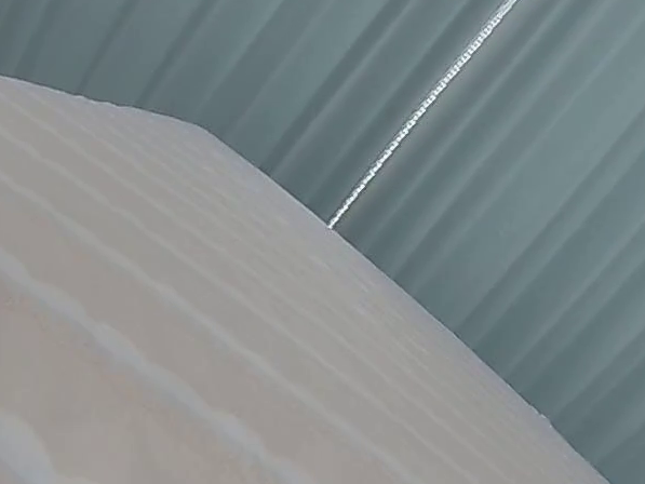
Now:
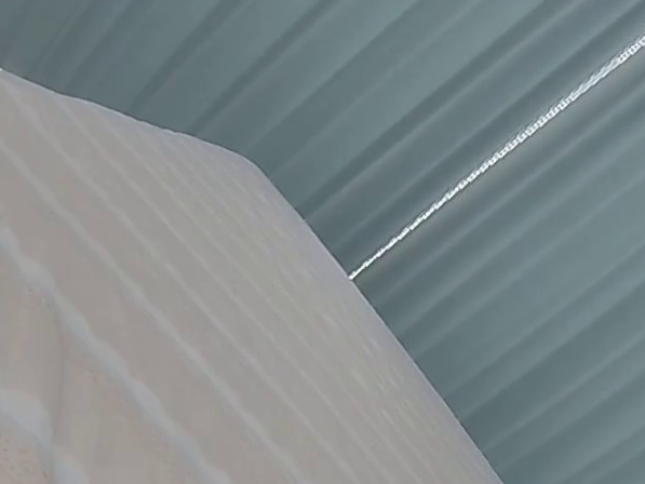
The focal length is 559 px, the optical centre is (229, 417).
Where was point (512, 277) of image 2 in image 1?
[494, 192]
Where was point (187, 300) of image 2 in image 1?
[151, 241]
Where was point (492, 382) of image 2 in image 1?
[498, 303]
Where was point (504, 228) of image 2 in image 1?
[475, 144]
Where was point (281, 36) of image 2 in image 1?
out of view
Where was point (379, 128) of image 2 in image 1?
[326, 68]
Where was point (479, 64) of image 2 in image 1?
out of view
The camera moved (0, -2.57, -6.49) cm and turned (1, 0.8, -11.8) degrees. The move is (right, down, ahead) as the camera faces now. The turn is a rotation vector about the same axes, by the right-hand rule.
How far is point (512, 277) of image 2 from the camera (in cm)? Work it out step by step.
Same point in image 1: (494, 192)
Lens distortion: too large to triangulate
Estimated depth: about 126.0 cm
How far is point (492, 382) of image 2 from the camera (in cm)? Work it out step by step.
Same point in image 1: (498, 303)
Lens distortion: too large to triangulate
Estimated depth: about 135.7 cm
